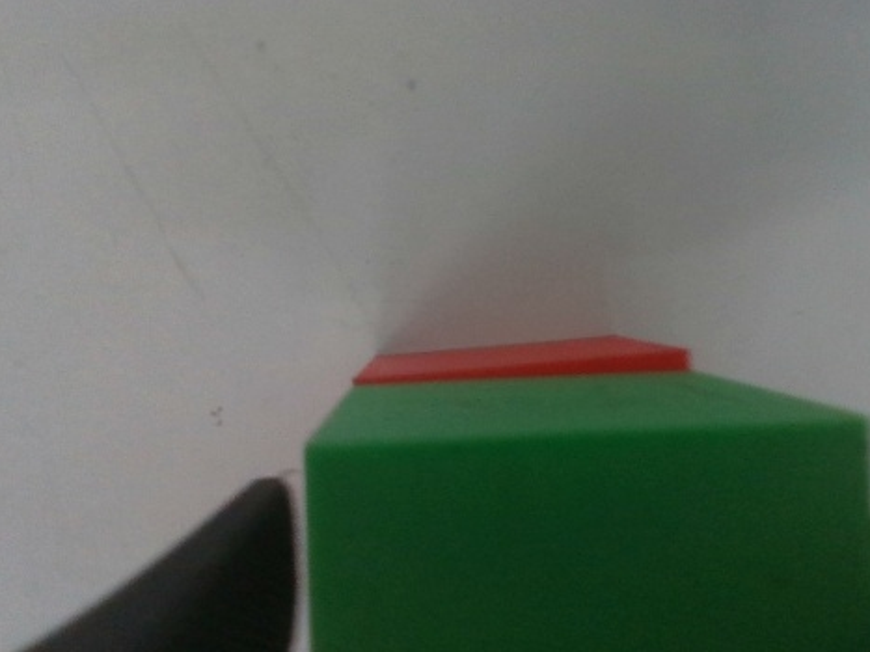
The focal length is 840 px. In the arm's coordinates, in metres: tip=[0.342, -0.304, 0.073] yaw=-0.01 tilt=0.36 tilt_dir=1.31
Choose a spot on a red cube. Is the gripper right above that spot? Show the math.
Red cube: at (528, 362)
Spot straight below the gripper: (534, 523)
Error right in the picture ≈ 0.004 m
Error up in the picture ≈ 0.020 m
Picture right, in the arm's axes = (cos(yaw), sin(yaw)) = (cos(-0.01), sin(-0.01)) = (1.000, -0.010)
Picture up, in the arm's axes = (-sin(yaw), cos(yaw)) = (0.010, 1.000)
Move = error right * picture right + error up * picture up = 0.004 * (1.000, -0.010) + 0.020 * (0.010, 1.000) = (0.004, 0.020) m
Goal = tip + move = (0.342, -0.304) + (0.004, 0.020) = (0.346, -0.284) m
Distance to move = sqrt(0.004^2 + 0.020^2) = 0.02040 m
Lined up (within 0.02 m)? 0.02040 >= 0.02, so no
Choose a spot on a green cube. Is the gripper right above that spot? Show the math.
Green cube: at (593, 522)
Spot straight below the gripper: (534, 523)
Error right in the picture ≈ 0.000 m
Error up in the picture ≈ 0.012 m
Picture right, in the arm's axes = (cos(yaw), sin(yaw)) = (cos(-0.01), sin(-0.01)) = (1.000, -0.010)
Picture up, in the arm's axes = (-sin(yaw), cos(yaw)) = (0.010, 1.000)
Move = error right * picture right + error up * picture up = 0.000 * (1.000, -0.010) + 0.012 * (0.010, 1.000) = (0.000, 0.012) m
Goal = tip + move = (0.342, -0.304) + (0.000, 0.012) = (0.342, -0.292) m
Distance to move = sqrt(0.000^2 + 0.012^2) = 0.012 m
Lined up (within 0.02 m)? 0.012 < 0.02, so yes
